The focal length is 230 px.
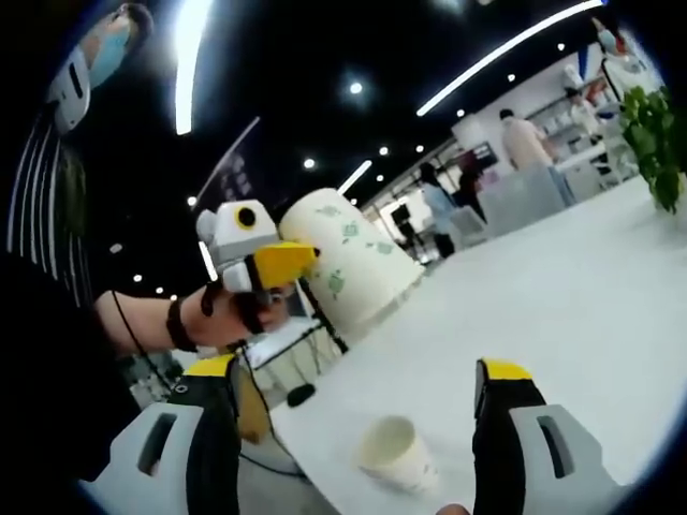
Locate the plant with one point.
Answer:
(657, 138)

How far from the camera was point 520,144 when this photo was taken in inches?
62.54

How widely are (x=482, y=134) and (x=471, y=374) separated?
5.302 meters

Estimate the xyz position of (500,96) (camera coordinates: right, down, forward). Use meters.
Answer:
(3.093, -3.511, 3.118)

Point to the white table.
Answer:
[581, 310]

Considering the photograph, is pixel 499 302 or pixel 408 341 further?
pixel 408 341

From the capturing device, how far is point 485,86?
3.123 meters

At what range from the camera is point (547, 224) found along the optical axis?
2.252 feet

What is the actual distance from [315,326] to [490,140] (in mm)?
5175

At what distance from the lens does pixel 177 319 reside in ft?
0.678

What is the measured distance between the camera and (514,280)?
0.519m

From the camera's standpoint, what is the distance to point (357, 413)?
38.2cm

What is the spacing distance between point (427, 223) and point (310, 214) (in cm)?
517.4

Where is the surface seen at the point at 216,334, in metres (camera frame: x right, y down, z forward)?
(-0.165, 0.087, 0.225)

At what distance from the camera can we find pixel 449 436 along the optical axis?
0.731ft

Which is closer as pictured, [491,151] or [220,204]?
[220,204]

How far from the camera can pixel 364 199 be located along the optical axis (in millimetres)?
5602

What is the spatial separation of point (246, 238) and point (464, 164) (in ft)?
10.090

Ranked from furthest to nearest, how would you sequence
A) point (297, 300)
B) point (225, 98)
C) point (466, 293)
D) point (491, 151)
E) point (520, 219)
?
point (491, 151)
point (225, 98)
point (520, 219)
point (297, 300)
point (466, 293)
